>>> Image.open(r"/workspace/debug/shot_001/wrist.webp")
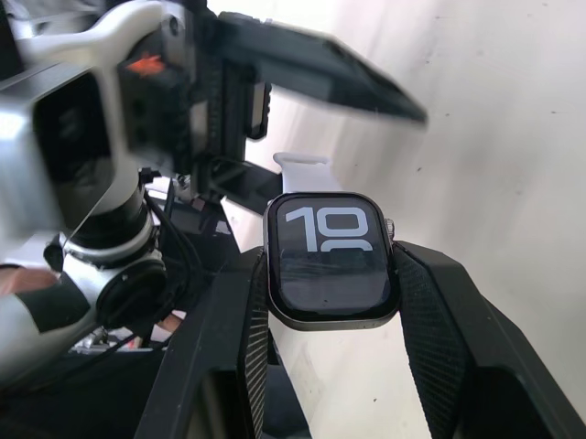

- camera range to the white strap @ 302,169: 0.13 metres
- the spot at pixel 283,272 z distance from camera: 0.09 metres
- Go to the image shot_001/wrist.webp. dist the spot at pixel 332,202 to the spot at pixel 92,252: 0.23 metres
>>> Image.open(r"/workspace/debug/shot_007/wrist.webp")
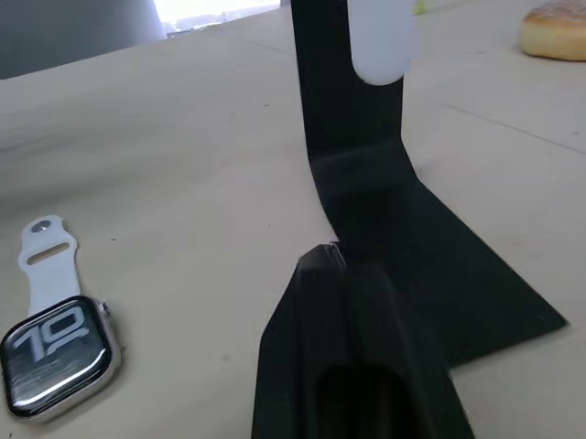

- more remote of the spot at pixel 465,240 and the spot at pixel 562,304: The spot at pixel 465,240
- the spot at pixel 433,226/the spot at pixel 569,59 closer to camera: The spot at pixel 433,226
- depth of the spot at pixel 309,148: 0.19 metres
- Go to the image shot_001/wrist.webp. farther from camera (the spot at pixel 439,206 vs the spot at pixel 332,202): The spot at pixel 439,206
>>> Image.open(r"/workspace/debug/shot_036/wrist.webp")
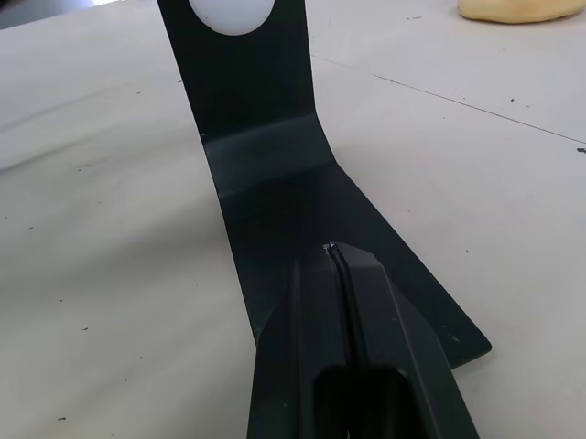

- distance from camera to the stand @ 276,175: 0.15 metres
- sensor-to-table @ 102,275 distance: 0.13 metres
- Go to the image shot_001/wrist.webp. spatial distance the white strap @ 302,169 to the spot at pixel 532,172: 0.08 metres
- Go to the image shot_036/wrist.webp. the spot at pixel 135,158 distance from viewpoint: 0.19 metres
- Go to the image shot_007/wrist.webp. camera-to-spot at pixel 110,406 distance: 0.12 metres
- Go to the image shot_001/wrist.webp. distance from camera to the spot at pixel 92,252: 0.27 metres
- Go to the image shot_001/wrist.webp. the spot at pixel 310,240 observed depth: 0.10 metres
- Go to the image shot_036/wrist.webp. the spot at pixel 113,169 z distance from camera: 0.18 metres
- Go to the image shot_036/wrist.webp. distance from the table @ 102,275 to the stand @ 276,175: 0.07 metres
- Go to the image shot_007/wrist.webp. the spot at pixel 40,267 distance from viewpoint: 0.18 metres
